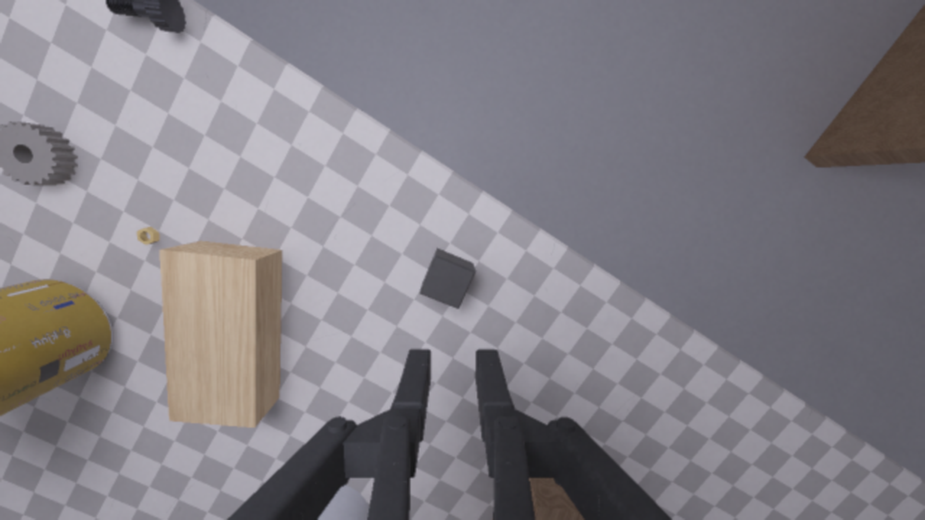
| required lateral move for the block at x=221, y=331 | left |
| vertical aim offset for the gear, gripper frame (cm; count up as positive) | 9 |
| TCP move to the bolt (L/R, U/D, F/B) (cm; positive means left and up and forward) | [15, 16, 8] |
